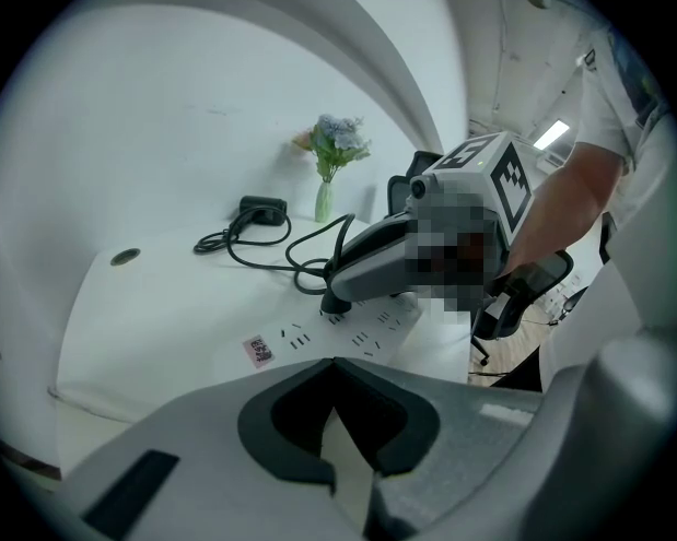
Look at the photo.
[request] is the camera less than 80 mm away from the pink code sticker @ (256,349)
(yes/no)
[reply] no
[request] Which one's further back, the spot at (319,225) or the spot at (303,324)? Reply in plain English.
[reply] The spot at (319,225), by depth.
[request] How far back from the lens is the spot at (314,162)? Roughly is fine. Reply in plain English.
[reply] Roughly 553 mm.
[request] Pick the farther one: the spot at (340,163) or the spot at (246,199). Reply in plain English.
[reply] It would be the spot at (340,163).
